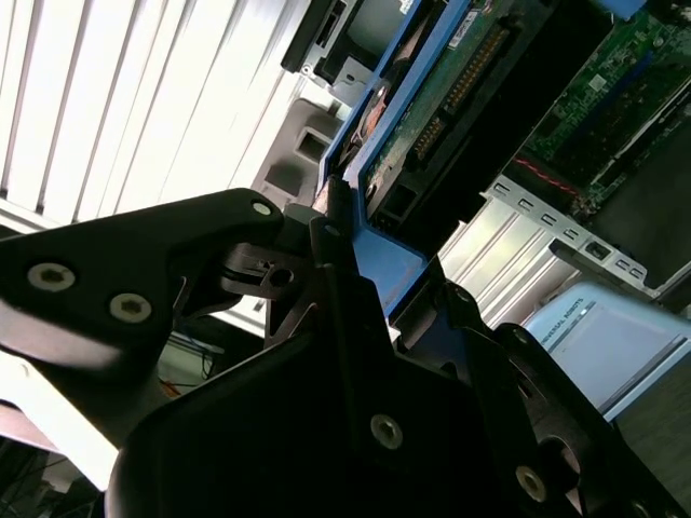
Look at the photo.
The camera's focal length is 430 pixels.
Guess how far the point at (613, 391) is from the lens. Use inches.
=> Approx. 23.7 in
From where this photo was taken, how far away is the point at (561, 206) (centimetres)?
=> Approx. 30.6 cm
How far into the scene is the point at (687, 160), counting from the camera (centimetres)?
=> Approx. 39.0 cm
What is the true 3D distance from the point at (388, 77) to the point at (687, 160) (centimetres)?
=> Approx. 35.0 cm
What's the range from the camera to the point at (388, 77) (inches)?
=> Approx. 8.0 in
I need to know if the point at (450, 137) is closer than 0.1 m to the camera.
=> No
